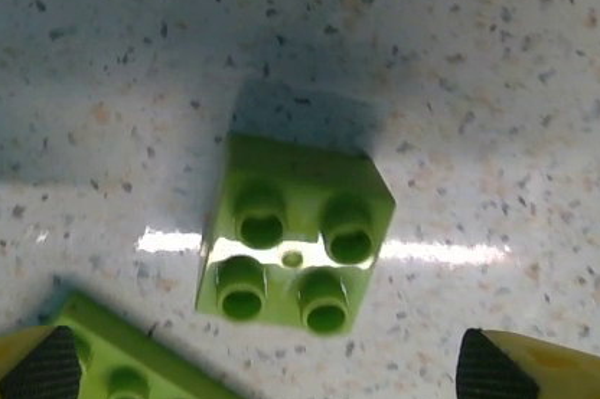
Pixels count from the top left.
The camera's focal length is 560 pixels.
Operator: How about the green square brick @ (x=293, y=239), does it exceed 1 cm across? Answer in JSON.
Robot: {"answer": true}
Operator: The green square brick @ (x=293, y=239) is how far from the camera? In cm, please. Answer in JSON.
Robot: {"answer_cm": 10.2}
